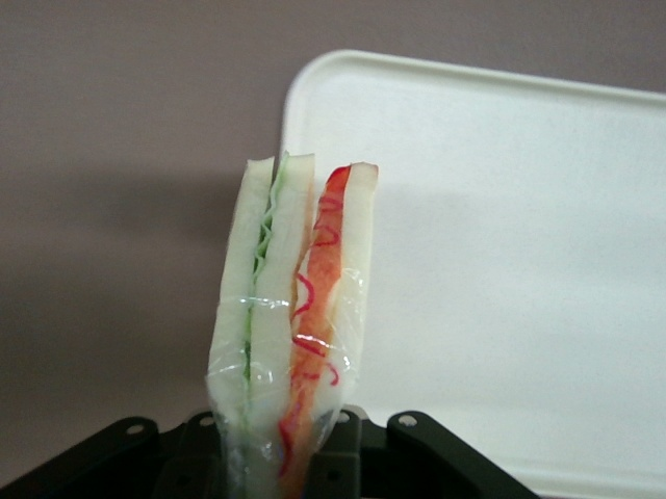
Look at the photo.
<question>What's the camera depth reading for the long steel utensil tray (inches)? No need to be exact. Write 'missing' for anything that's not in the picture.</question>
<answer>missing</answer>
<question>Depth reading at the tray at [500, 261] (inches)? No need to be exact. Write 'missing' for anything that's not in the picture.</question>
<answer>10 in</answer>
